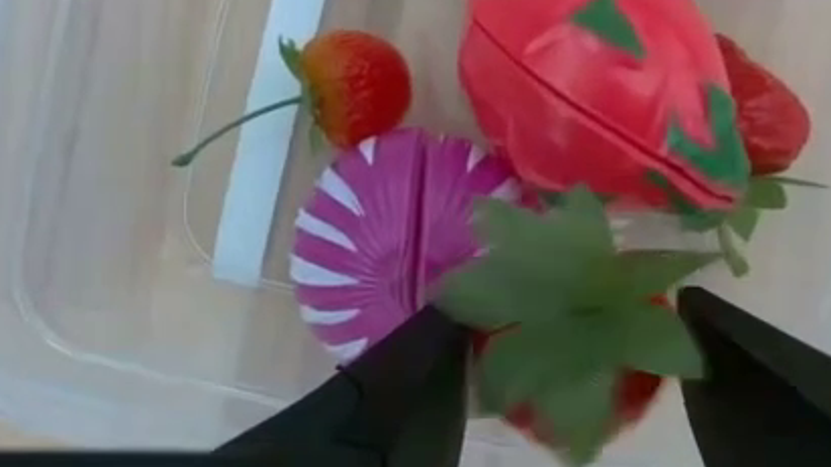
If the gripper were directly over the small strawberry at (350, 77) but should be over the large red strawberry at (597, 49), which way should it shift to correct the error, right or left?
A. left
B. right
=> B
Which direction, left or right as seen in the image, should the leafy strawberry at (555, 340) be nudged to get it farther from the small strawberry at (350, 77)?
A. right
B. left
=> A
If the two objects were actually the same size, which would look bigger in the image, the leafy strawberry at (555, 340) or the small strawberry at (350, 77)?
A. the leafy strawberry
B. the small strawberry
=> A
